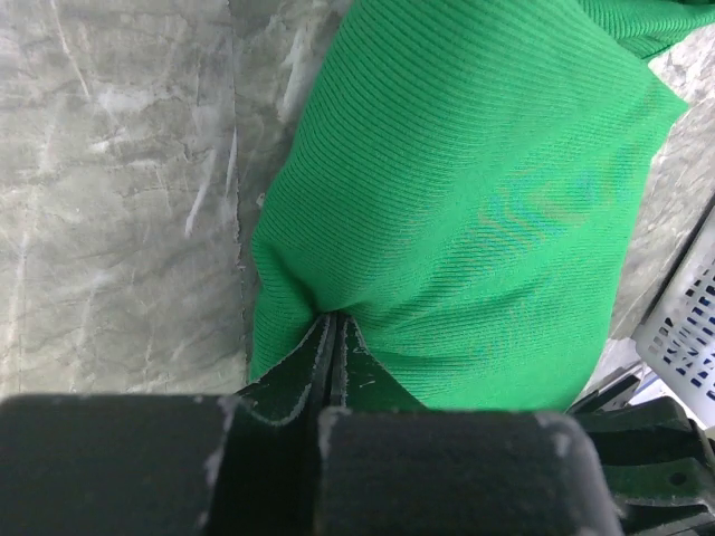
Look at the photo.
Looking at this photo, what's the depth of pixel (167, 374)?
13.7cm.

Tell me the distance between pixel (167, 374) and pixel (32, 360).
3.6cm.

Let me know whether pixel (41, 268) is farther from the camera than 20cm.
No.

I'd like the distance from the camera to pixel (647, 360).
39.7cm.

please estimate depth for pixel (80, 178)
9.7cm.

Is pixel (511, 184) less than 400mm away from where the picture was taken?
Yes.

